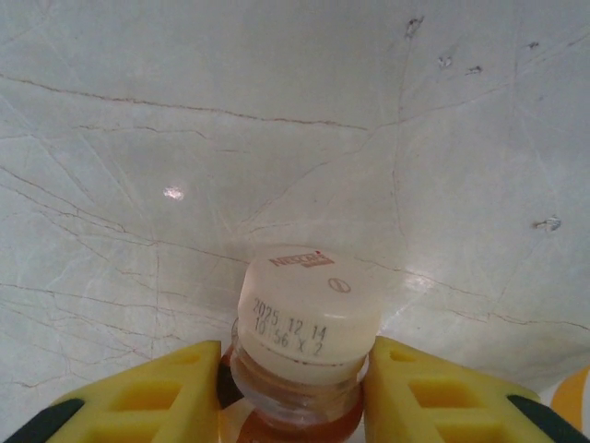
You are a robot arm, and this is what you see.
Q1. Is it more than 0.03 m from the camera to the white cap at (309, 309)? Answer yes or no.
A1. Yes

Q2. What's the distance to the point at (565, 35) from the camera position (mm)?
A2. About 72 mm

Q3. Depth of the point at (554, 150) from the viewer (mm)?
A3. About 82 mm

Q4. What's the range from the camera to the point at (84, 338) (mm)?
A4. About 113 mm

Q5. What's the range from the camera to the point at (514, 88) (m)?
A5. About 0.077 m

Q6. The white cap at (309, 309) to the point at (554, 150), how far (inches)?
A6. About 2.6 in

